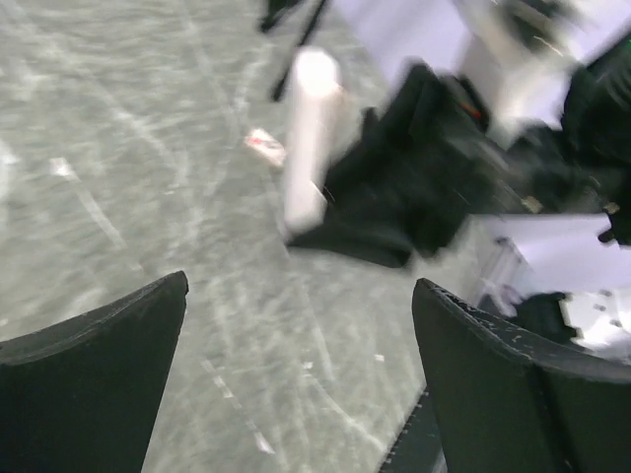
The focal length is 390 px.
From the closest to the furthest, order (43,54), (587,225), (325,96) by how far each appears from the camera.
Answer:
(325,96), (43,54), (587,225)

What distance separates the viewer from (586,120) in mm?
203

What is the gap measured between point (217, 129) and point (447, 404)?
0.414 metres

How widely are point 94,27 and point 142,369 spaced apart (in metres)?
0.436

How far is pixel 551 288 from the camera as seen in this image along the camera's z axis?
0.788 m

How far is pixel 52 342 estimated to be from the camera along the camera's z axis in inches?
3.20

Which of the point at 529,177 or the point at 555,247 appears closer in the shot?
the point at 529,177

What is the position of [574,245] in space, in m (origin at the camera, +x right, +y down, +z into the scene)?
(0.495, 0.013, 0.728)

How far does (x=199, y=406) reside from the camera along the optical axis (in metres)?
0.325

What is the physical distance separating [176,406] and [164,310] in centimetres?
22.9

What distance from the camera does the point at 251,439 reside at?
34.0cm

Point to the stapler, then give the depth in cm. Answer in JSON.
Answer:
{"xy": [311, 138], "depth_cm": 18.5}

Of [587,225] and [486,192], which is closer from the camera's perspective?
[486,192]

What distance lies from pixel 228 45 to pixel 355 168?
1.269 ft

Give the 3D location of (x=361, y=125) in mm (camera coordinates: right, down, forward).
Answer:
(78, -187, 636)

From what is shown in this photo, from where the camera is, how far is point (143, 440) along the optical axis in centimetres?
11.3

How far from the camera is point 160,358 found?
0.406ft

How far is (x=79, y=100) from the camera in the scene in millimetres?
365
